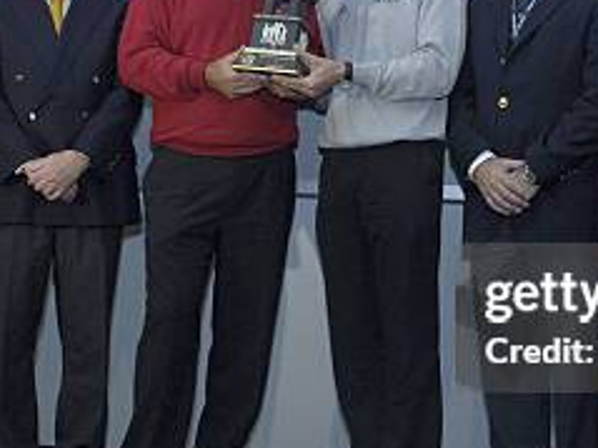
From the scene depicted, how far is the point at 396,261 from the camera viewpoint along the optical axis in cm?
279

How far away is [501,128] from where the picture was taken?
2747 millimetres

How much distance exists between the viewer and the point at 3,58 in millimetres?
3105

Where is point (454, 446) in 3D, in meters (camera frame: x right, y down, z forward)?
(0.48, 0.68, 3.52)

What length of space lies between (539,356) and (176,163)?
1019mm

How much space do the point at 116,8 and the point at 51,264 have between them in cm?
73

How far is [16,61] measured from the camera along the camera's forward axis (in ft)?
10.1

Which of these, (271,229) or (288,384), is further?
(288,384)

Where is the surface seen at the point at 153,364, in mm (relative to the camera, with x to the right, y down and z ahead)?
(-365, 351, 2890)

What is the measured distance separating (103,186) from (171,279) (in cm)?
38

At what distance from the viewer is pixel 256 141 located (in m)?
2.86

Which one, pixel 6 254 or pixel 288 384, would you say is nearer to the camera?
pixel 6 254

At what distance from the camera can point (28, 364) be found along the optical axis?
3.15 m

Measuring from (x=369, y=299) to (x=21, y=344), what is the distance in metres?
0.97

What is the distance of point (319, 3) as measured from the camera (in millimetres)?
2921

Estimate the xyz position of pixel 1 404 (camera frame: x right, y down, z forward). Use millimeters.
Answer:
(-802, 483, 3103)

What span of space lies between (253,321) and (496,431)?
0.67 m

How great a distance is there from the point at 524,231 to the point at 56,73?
4.33 ft

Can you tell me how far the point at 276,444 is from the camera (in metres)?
3.67

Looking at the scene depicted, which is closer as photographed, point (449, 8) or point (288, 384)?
point (449, 8)

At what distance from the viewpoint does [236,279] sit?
9.61 ft
